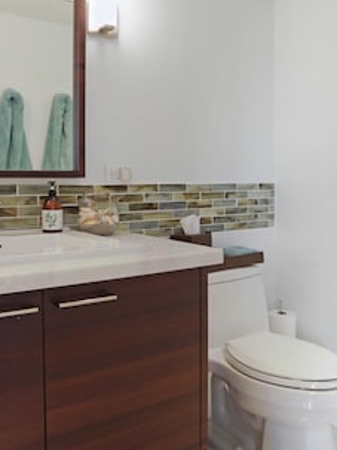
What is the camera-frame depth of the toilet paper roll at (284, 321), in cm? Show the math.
Edge pixels: (269, 323), (296, 323)
Actual size parallel to the image plane ≈ 13.0 cm
Apparent size = 296 − 269 = 27 px
Focal length ≈ 490 px
Depth = focal length × actual size / apparent size = 490 × 13.0 / 27 = 235.9 cm
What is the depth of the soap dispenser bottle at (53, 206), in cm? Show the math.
Edge pixels: (51, 181), (51, 232)
Actual size parallel to the image plane ≈ 18.8 cm
Apparent size = 232 − 181 = 51 px
Depth = focal length × actual size / apparent size = 490 × 18.8 / 51 = 180.6 cm
